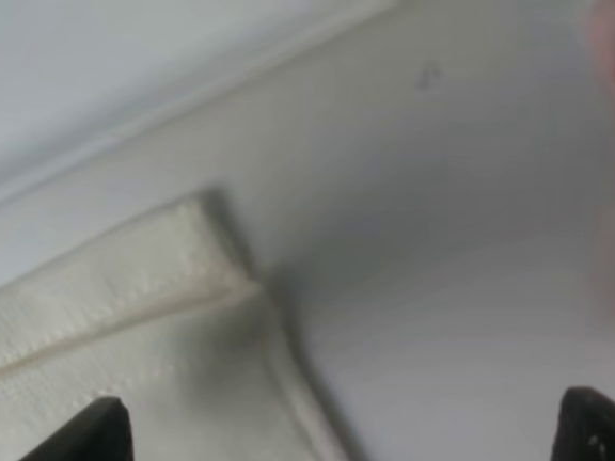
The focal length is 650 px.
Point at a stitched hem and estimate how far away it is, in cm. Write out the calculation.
Position in the image: (131, 293)
Edges: (83, 245), (110, 328)
Apparent span = √((110 - 83)² + (328 - 245)²) = 87 px
True span ≈ 1.9 cm
Depth = focal length · true span / apparent span = 650 · 1.9 / 87 = 14.2 cm
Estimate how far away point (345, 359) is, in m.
0.15
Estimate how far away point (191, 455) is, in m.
0.15
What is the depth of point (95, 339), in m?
0.14
